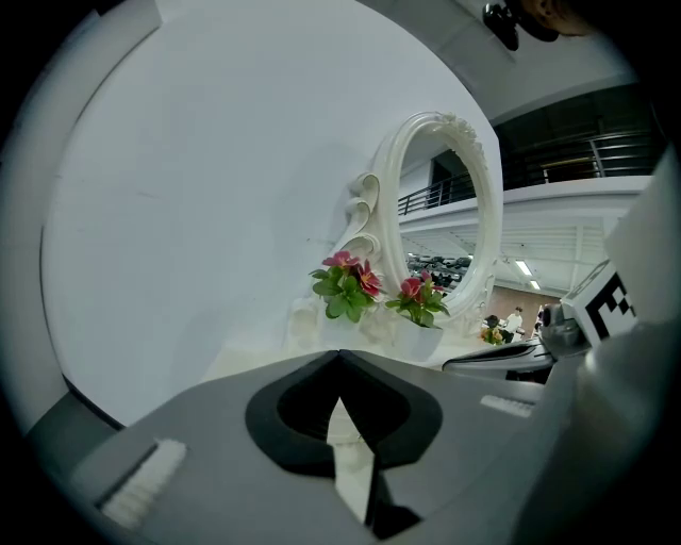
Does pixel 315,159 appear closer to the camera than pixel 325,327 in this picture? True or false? false
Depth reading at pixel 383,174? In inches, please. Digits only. 11.5
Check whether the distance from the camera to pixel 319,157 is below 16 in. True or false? true
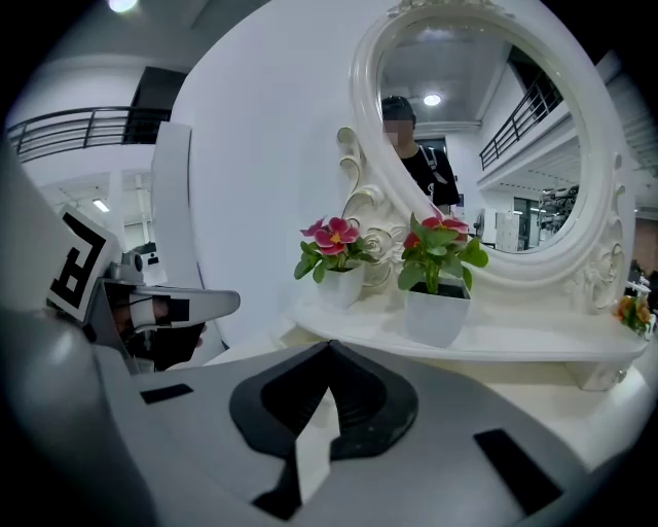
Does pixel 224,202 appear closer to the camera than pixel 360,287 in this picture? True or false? false
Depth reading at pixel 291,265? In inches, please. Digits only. 16.6
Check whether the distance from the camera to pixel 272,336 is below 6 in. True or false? false
